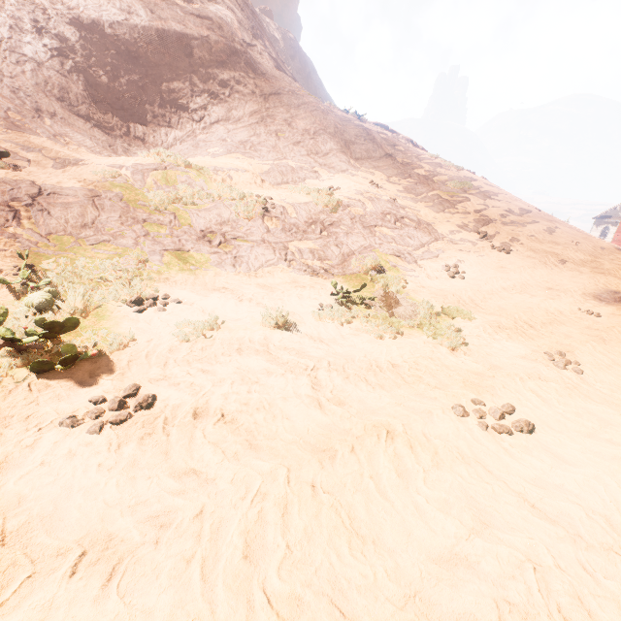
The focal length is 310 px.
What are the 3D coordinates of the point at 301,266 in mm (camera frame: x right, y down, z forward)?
(-237, -1138, 8000)

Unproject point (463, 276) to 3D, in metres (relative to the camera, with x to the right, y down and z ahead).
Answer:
(4.42, -1.00, 8.98)

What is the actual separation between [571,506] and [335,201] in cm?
908

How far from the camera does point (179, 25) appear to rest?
14.1 metres

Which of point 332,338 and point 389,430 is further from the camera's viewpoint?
point 332,338

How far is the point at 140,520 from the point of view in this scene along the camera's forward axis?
6.93 feet

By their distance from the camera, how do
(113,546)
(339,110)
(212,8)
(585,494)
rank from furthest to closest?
(212,8), (339,110), (585,494), (113,546)

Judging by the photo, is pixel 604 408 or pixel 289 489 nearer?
pixel 289 489

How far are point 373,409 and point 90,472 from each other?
2.69m

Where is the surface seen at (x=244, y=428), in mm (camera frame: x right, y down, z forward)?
(-649, 1151, 3031)

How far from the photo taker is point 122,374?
3594mm

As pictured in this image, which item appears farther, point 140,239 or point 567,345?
point 140,239

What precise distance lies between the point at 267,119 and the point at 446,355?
13858 mm

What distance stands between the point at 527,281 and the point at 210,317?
8.73 meters

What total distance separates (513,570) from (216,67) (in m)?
19.2

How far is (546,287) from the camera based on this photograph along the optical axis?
28.2 ft

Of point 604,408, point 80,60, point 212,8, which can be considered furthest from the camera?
point 212,8

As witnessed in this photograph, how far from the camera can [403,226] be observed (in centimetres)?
1066

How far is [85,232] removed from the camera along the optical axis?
6.64m

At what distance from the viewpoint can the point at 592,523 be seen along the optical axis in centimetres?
251

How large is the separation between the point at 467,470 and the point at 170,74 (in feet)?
58.3

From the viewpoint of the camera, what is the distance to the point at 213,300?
600cm

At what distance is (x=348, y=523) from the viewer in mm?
2260
